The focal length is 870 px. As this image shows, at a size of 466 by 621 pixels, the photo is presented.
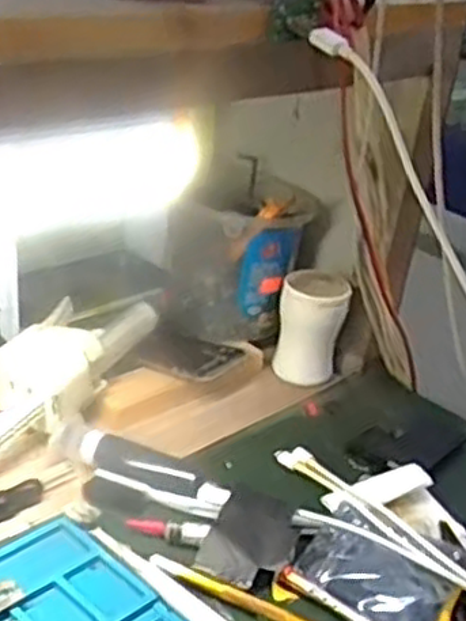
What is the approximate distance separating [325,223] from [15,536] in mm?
381

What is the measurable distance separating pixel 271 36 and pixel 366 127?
0.096 meters

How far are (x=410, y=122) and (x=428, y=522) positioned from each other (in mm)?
279

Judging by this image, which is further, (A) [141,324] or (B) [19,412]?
(A) [141,324]

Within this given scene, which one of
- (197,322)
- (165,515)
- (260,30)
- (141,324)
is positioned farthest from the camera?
(197,322)

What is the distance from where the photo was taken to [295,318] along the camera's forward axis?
0.697 meters

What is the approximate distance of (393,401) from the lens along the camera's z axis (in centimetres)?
71.7

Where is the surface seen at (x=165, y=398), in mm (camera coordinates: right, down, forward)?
(-51, 67, 652)

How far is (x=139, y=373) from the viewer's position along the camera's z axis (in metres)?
0.647

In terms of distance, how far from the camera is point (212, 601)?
48.7 cm

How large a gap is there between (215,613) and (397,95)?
1.219ft

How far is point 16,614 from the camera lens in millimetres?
461

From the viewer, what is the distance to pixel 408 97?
619 mm

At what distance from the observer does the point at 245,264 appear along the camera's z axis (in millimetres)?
698

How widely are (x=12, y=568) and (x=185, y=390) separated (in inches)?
8.39

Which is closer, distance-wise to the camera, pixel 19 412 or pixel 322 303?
pixel 19 412

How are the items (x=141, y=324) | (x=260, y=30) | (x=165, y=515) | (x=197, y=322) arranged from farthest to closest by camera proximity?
(x=197, y=322), (x=141, y=324), (x=165, y=515), (x=260, y=30)

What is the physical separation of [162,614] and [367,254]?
297 millimetres

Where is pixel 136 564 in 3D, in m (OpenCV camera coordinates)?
(-0.057, 0.151, 0.504)

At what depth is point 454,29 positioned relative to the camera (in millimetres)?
623

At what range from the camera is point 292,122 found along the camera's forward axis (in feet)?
2.490

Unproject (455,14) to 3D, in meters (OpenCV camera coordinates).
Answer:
(0.152, -0.200, 0.618)

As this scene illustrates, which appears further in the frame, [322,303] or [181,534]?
[322,303]
